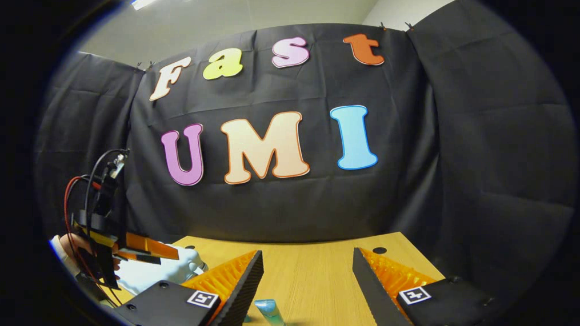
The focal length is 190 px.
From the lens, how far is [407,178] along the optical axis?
67.7 cm

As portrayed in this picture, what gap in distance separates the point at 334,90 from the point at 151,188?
3.928 feet

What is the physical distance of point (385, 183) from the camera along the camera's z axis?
2.243ft

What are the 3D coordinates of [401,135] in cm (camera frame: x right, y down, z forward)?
(48.0, -14.4, 68.7)

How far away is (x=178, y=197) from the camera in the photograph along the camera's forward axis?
0.844 metres

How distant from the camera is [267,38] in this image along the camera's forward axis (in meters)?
0.870

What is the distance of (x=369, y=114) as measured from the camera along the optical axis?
2.409ft

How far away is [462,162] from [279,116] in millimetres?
843

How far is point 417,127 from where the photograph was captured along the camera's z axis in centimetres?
69.2

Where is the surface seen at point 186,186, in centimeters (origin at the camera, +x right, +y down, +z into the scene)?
(-53.8, 13.0, 83.0)

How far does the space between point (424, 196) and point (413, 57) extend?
893 millimetres

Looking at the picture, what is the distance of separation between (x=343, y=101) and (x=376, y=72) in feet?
0.953

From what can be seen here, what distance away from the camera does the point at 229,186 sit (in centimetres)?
78.4

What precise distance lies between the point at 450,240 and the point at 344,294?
628mm

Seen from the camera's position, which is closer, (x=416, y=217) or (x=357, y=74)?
(x=416, y=217)

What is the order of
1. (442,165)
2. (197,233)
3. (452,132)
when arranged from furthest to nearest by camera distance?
(197,233) > (442,165) > (452,132)

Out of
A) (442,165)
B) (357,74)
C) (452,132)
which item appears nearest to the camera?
(452,132)

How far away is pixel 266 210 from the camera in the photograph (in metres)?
0.762

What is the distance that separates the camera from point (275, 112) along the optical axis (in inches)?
31.37

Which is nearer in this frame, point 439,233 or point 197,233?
point 439,233

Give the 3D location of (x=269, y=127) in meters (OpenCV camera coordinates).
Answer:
(-0.092, -0.179, 0.789)

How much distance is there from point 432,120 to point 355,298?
90.1 cm
